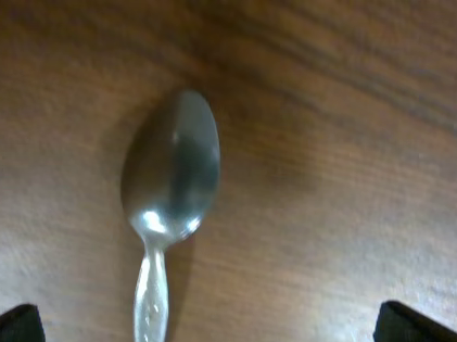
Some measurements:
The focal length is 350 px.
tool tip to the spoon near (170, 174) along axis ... 0.8 inches.
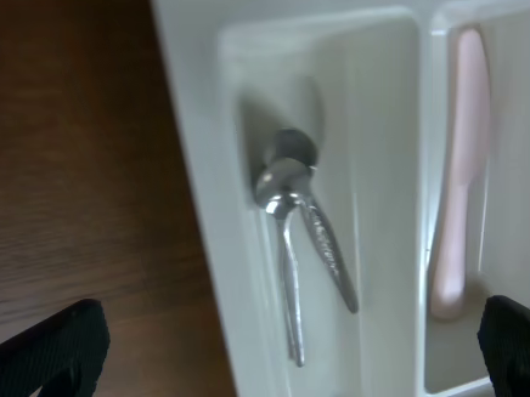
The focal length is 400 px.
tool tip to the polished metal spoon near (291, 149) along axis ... 3.9 inches.
